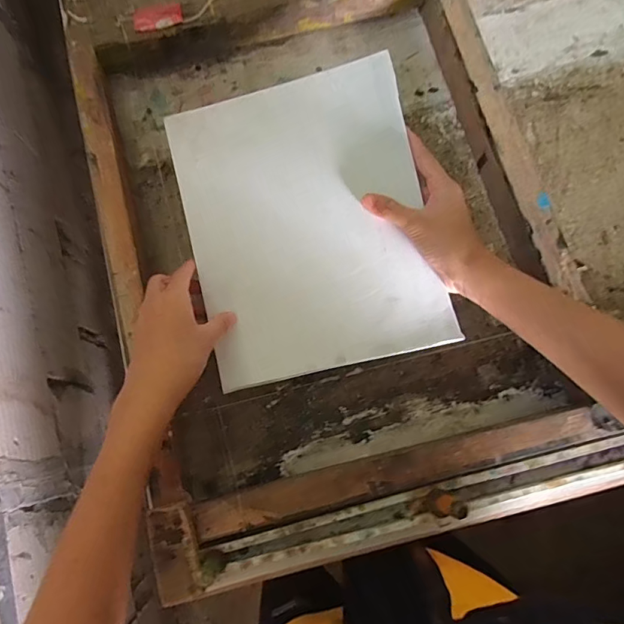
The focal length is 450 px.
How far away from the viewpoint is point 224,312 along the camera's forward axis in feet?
1.232

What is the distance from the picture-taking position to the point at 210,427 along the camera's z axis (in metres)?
0.398

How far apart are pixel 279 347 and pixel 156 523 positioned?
0.553 feet

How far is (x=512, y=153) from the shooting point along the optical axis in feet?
1.464

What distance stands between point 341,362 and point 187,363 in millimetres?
139

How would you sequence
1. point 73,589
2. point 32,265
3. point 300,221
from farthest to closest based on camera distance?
point 32,265, point 300,221, point 73,589

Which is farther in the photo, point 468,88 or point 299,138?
point 468,88

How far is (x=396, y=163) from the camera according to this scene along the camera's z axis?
419 millimetres

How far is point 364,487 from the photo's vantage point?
0.353 meters

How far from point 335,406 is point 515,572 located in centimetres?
108.8

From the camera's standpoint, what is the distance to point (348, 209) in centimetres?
41.4

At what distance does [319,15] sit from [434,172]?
0.778 ft

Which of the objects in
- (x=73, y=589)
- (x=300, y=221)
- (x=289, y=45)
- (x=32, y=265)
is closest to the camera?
(x=73, y=589)

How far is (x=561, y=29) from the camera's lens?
0.557m

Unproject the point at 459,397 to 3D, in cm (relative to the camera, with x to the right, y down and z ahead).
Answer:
(13.7, 8.3, 43.4)

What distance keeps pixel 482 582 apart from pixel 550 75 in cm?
54.7

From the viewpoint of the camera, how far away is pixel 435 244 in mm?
382

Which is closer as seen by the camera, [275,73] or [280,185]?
[280,185]

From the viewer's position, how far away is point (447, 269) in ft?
1.264

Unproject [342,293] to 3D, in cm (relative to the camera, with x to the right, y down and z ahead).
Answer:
(2.4, -1.5, 40.2)

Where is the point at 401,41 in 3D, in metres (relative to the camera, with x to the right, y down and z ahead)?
(0.095, -0.297, 0.532)

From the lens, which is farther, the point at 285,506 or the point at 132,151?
the point at 132,151

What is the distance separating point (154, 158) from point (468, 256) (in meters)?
0.327
